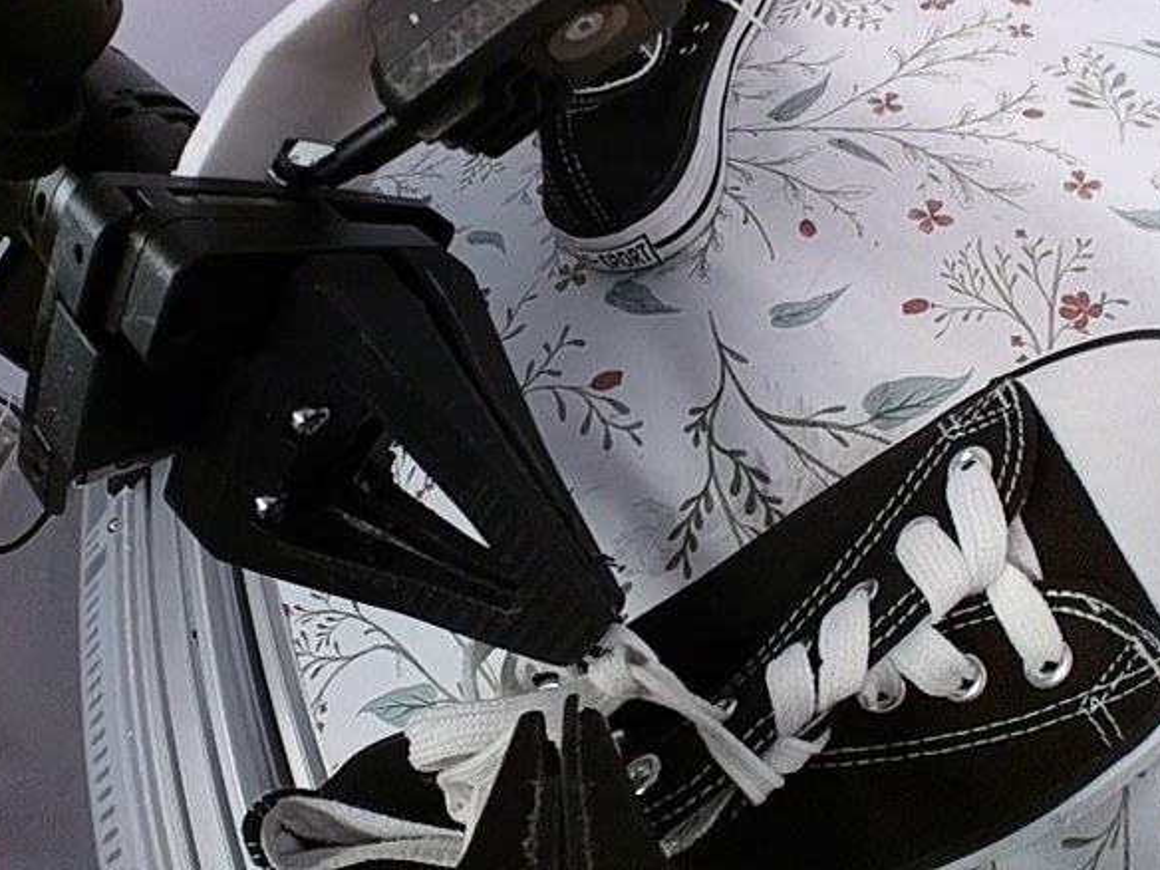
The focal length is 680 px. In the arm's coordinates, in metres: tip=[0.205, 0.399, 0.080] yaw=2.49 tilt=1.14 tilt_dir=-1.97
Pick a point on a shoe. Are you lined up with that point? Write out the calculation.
Shoe: pixel (636, 153)
Spot straight below the gripper: (634, 749)
Offset right in the image ≈ 0.015 m
Offset up in the image ≈ 0.174 m
Image right, in the arm's axes = (cos(yaw), sin(yaw)) = (cos(2.49), sin(2.49)) = (-0.795, 0.606)
Image up, in the arm's axes = (-sin(yaw), cos(yaw)) = (-0.606, -0.795)
Move = offset right × image right + offset up × image up = 0.015 × (-0.795, 0.606) + 0.174 × (-0.606, -0.795) = (-0.117, -0.129) m
Goal = tip + move = (0.205, 0.399) + (-0.117, -0.129) = (0.088, 0.270) m
Length of the move = √((-0.117)² + (-0.129)²) = 0.174 m
Lined up (within 0.02 m)? 0.174 ≥ 0.02, so no
